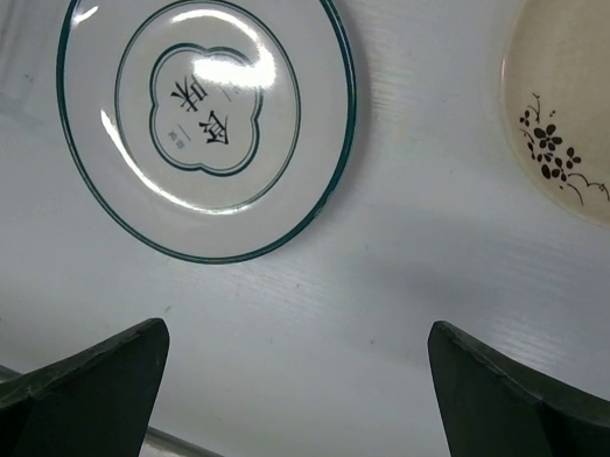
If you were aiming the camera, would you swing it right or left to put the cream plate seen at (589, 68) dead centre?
right
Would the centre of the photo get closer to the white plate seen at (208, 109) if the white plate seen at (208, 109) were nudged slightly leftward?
no
